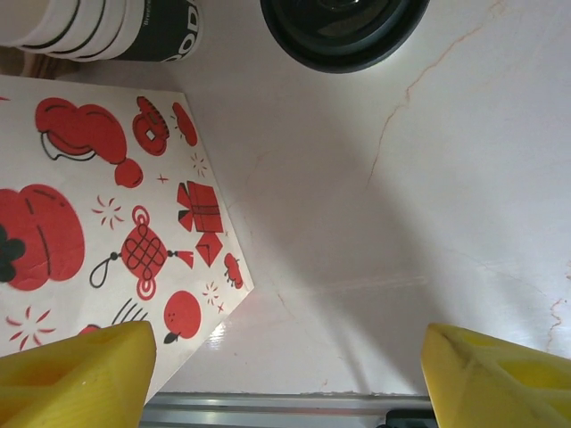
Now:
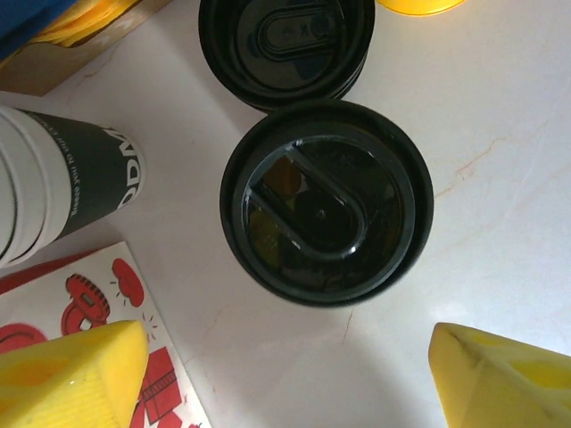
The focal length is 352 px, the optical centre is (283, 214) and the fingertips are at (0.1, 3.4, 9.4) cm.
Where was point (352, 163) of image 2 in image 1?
out of view
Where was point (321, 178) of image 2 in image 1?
out of view
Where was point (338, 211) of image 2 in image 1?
out of view
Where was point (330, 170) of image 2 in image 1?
out of view
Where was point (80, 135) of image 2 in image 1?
out of view
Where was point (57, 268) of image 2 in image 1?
[130, 87]
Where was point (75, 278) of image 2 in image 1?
[144, 99]
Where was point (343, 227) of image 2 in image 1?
out of view
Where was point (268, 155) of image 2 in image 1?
out of view
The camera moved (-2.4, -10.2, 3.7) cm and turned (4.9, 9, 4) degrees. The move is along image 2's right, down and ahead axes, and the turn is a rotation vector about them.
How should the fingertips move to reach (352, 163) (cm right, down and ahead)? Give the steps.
Match in image 1: out of view, so can't triangulate
Depth ≈ 13.0 cm
Right of the camera = (x − centre x) × depth / focal length = (352 − 283) × 13.0 / 352 = 2.5 cm
Down from the camera = (y − centre y) × depth / focal length = (163 − 214) × 13.0 / 352 = -1.9 cm
Offset = (right, down, depth) − fingertips = (2.5, -1.9, 13.0) − (0.1, 3.4, 9.4) = (2.4, -5.3, 3.6) cm
Between the fingers? no
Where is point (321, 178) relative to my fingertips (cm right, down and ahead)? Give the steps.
Match in image 1: out of view, so can't triangulate
Depth ≈ 13.2 cm
Right of the camera = (x − centre x) × depth / focal length = (321 − 283) × 13.2 / 352 = 1.4 cm
Down from the camera = (y − centre y) × depth / focal length = (178 − 214) × 13.2 / 352 = -1.3 cm
Offset = (right, down, depth) − fingertips = (1.4, -1.3, 13.2) − (0.1, 3.4, 9.4) = (1.3, -4.7, 3.8) cm
Between the fingers? no
